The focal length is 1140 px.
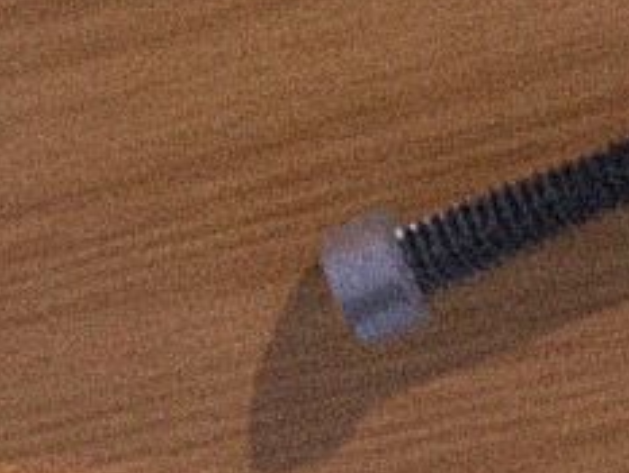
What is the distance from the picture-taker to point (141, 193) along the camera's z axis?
0.117 meters

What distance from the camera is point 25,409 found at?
0.130m

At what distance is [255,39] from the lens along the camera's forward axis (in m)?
0.109

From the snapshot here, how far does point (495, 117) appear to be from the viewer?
4.36 inches

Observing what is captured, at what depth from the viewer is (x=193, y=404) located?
0.128 metres

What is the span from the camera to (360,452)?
0.428 feet

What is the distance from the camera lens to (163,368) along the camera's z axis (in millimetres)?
126

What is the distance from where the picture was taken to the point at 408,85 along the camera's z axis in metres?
0.110
